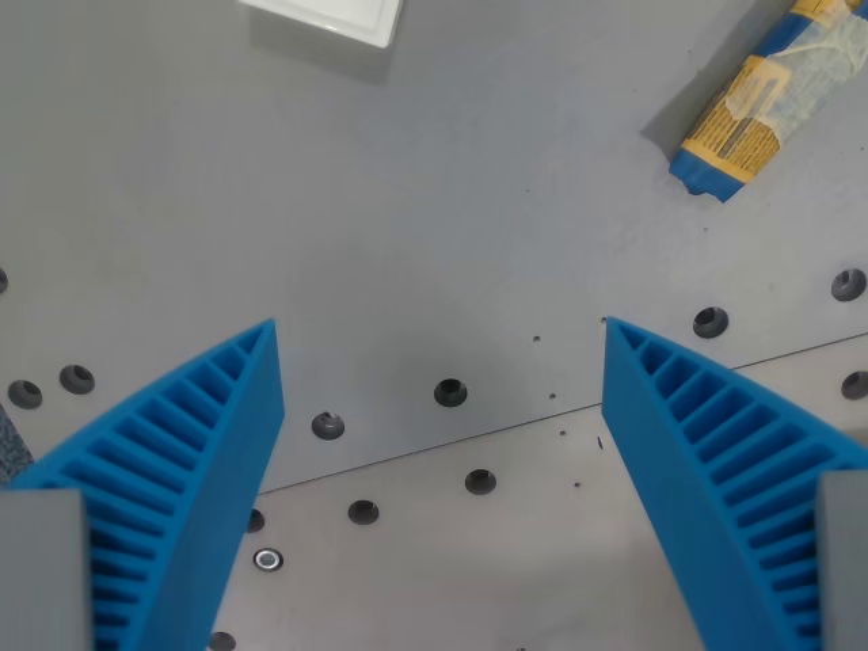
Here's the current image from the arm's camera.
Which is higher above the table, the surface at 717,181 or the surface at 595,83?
The surface at 717,181.
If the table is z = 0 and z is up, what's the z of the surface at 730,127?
0.028 meters.
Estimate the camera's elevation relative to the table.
0.388 meters.
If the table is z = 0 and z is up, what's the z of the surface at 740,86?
0.021 meters.
